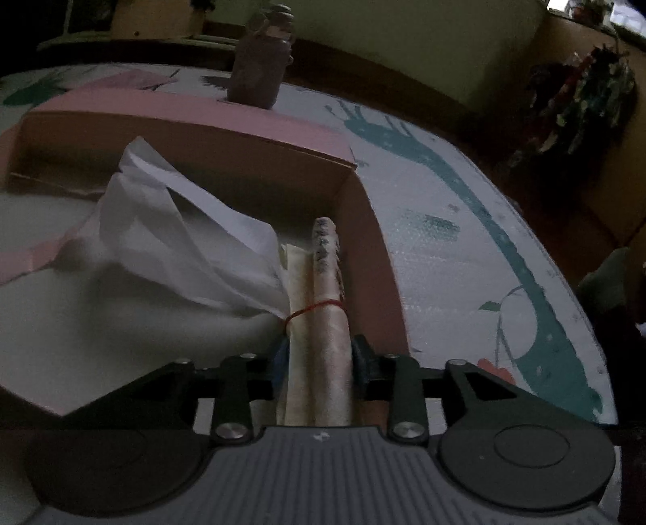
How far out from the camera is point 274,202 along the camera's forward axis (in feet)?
0.891

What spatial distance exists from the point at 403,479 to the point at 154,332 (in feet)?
0.531

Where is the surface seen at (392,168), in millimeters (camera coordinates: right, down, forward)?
(117, -163, 460)

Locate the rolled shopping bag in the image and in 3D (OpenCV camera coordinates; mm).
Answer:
(323, 306), at (2, 19, 153)

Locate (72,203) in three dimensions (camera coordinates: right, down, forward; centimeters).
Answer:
(-21.1, -5.6, 18.9)

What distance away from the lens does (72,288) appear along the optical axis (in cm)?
15.0

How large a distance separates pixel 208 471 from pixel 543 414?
0.256ft

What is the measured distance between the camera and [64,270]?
15.4cm

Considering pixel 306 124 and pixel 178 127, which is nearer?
pixel 178 127

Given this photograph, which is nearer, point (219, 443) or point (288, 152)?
point (219, 443)

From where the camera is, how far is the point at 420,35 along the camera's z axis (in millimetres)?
1101

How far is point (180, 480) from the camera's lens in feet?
0.136

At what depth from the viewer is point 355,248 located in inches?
8.99

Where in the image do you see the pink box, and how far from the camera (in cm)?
(375, 258), 20.1 cm

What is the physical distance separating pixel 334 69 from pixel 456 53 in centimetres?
67.2

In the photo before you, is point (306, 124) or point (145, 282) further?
point (306, 124)

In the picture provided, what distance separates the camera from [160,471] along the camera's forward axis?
1.67 inches

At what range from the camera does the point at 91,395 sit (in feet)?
0.389

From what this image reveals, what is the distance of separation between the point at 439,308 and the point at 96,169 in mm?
353
